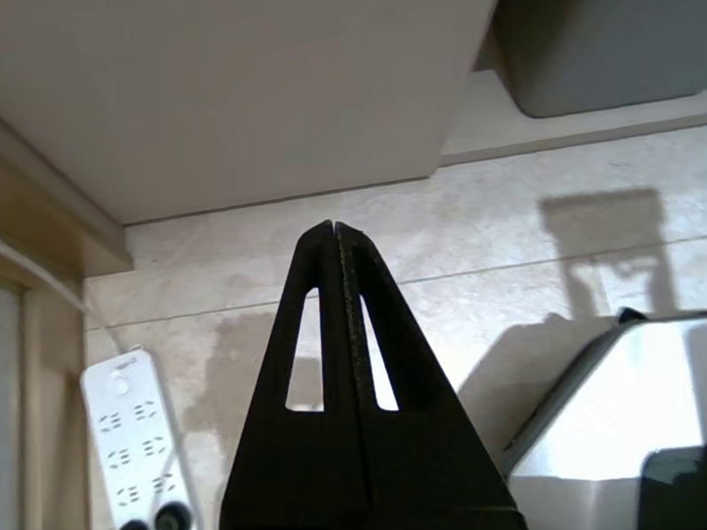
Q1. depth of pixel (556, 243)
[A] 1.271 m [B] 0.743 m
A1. B

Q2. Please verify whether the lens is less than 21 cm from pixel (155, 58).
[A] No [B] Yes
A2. A

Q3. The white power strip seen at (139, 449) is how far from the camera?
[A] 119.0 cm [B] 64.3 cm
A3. B

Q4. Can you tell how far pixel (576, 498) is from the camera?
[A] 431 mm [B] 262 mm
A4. A

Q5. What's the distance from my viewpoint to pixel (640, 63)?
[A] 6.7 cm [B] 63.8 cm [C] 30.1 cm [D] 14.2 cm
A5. B

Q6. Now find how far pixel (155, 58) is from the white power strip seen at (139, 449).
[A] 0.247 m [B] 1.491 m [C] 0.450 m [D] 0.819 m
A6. C

